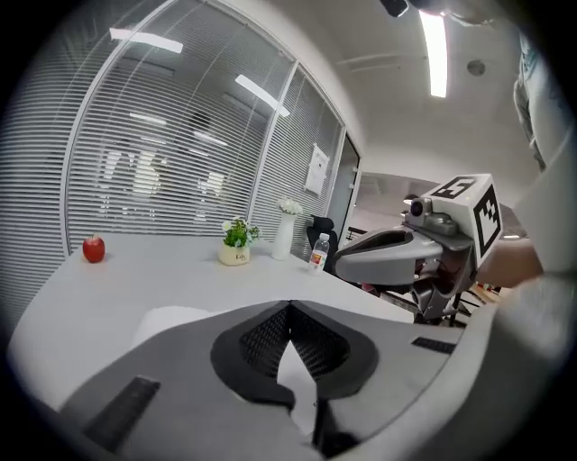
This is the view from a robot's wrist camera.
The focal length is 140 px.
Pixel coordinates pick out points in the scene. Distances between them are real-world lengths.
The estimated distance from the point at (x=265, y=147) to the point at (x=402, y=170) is 2606 millimetres.
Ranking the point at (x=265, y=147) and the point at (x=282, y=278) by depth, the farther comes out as the point at (x=265, y=147).
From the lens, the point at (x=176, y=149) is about 523 millimetres away.
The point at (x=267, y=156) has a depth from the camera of 937 millimetres.
